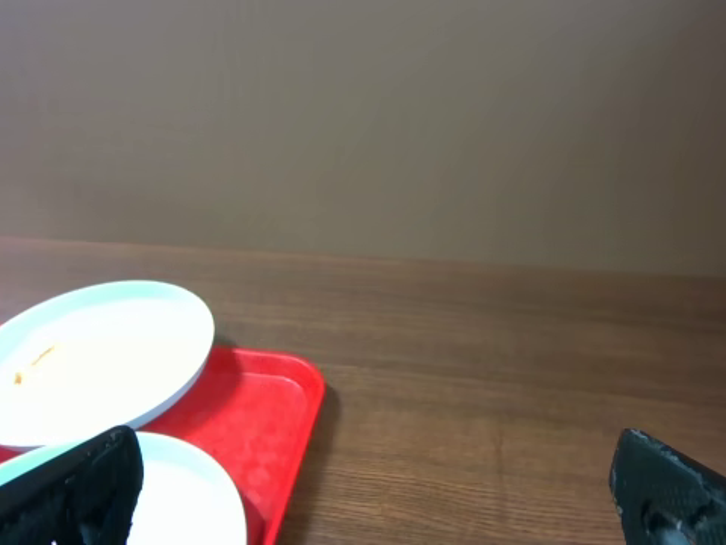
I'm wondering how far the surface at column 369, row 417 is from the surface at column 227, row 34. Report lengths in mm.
Around 423 millimetres.
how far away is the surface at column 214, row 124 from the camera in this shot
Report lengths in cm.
Around 57.0 centimetres.
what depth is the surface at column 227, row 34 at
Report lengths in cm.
Around 52.4 centimetres.
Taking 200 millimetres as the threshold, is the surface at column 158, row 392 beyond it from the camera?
Yes.
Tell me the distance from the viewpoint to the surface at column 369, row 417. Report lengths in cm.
Around 36.5 centimetres.
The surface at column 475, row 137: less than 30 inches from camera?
Yes.
